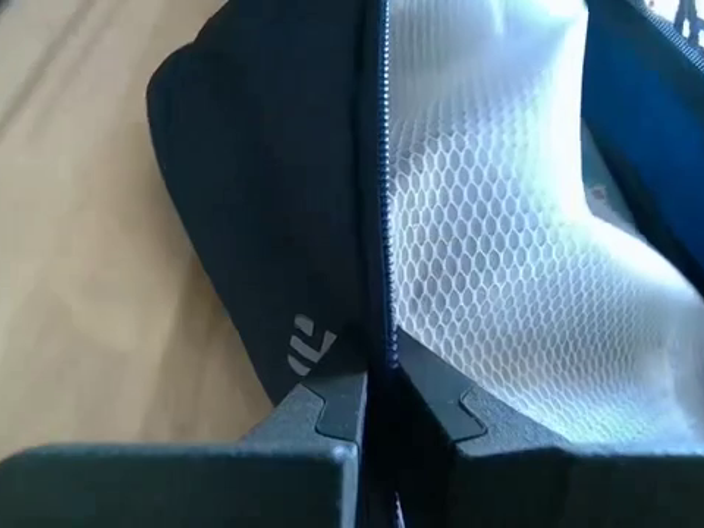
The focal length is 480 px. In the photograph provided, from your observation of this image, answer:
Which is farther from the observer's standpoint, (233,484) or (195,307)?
(195,307)

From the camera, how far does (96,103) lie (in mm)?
181

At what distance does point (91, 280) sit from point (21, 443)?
0.05 meters

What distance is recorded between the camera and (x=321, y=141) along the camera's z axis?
10.4cm

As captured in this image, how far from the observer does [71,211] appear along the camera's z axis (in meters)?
0.16

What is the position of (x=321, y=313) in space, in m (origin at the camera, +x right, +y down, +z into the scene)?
(-0.007, 0.011, 0.106)

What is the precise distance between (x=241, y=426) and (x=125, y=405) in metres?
0.04

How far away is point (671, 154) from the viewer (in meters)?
0.23

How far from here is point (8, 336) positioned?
5.33 inches

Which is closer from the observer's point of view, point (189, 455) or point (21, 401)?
point (189, 455)

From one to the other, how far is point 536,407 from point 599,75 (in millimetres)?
175

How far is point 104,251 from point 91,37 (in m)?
0.10

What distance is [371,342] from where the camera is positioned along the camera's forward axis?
0.284 feet

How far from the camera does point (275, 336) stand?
4.81 inches

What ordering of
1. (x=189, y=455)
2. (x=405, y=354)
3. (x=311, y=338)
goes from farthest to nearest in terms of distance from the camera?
(x=311, y=338), (x=405, y=354), (x=189, y=455)

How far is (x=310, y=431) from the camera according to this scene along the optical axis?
0.197 ft

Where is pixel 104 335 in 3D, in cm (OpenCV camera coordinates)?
(-7.9, 2.3, 14.7)

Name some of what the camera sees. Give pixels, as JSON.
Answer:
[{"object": "zipper", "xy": [386, 175]}]
